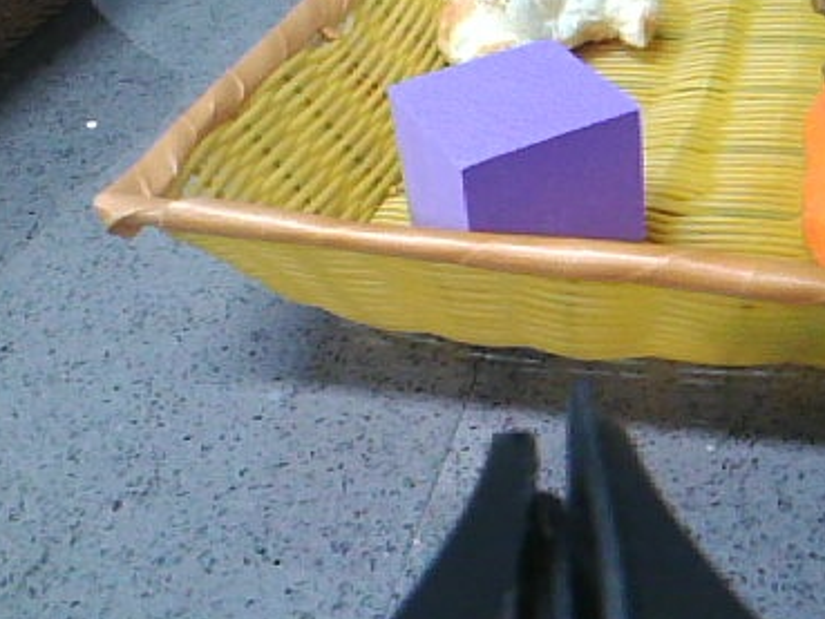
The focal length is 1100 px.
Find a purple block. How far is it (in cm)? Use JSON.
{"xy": [519, 141], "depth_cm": 31.7}
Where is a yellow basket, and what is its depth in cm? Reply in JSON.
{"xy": [276, 175], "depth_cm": 36.9}
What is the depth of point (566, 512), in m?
0.097
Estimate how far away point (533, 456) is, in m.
0.104
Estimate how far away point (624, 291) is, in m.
0.285
